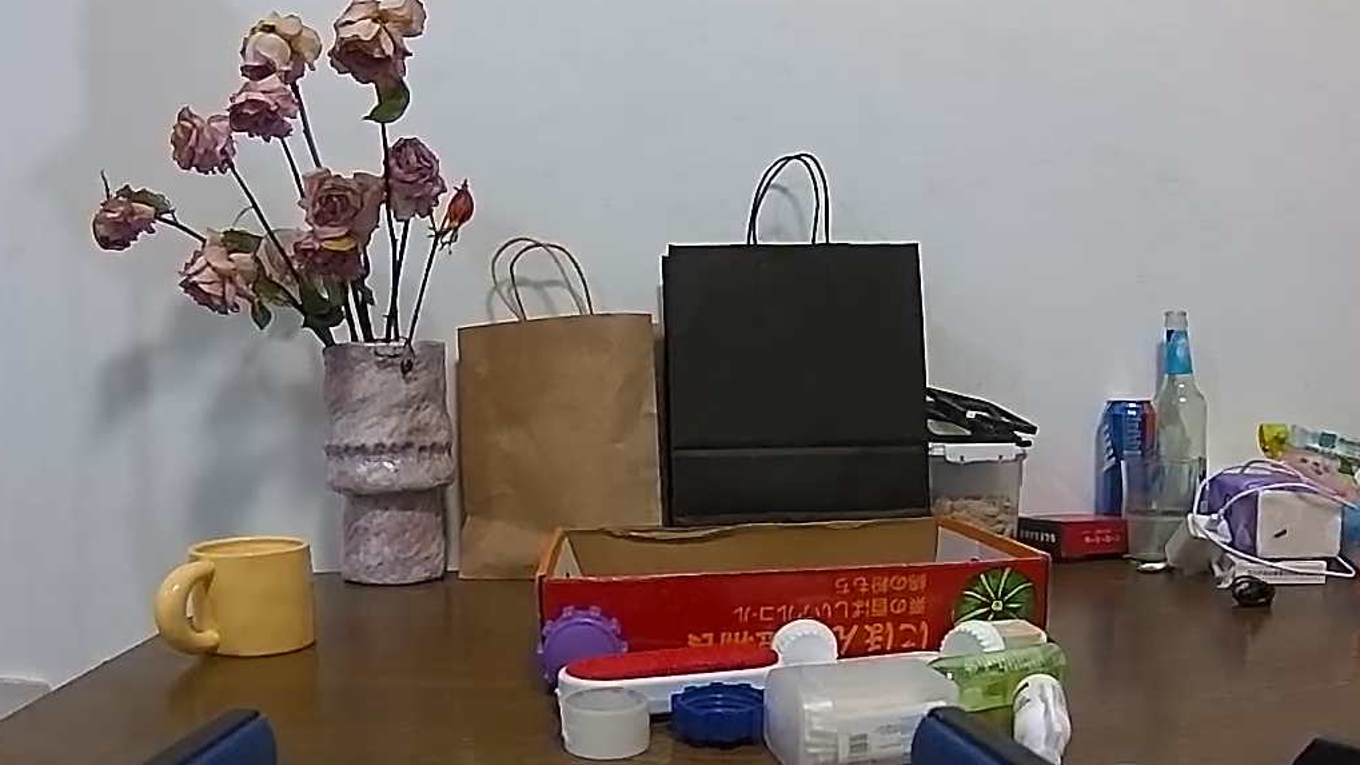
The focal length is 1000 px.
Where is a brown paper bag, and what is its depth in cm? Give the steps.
Pixel: (553, 395)
Edges: (456, 410), (655, 406)
Span in pixels = √((655 - 456)² + (410 - 406)²) = 199 px
Real span ≈ 20.9 cm
Depth = focal length · real span / span in pixels = 1000 · 20.9 / 199 = 105.0 cm
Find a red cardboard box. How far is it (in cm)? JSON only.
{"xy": [886, 582], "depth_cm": 59.9}
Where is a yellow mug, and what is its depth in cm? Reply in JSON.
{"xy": [256, 582], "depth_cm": 69.2}
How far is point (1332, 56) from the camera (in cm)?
99.1
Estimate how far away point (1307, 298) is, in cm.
101.9
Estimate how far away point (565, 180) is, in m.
1.05
